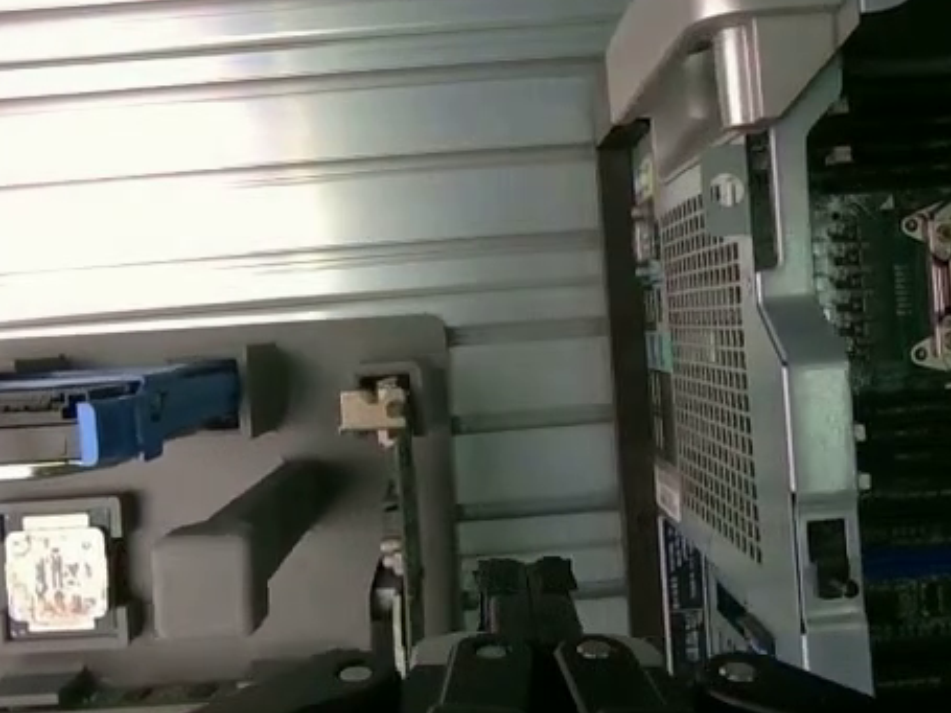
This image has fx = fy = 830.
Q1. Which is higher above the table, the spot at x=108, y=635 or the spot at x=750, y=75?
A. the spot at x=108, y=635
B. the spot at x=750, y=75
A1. B

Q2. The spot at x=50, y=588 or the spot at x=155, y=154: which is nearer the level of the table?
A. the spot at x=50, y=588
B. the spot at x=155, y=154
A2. B

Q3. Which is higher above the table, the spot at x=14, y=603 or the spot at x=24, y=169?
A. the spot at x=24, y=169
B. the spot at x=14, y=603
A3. B

